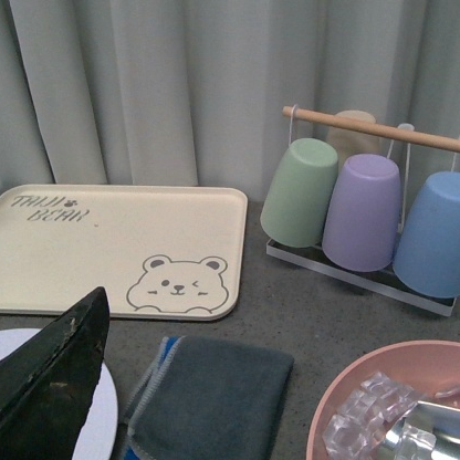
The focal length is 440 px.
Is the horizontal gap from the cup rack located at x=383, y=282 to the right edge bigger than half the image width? no
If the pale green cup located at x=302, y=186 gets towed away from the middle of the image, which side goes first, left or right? right
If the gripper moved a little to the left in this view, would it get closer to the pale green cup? no
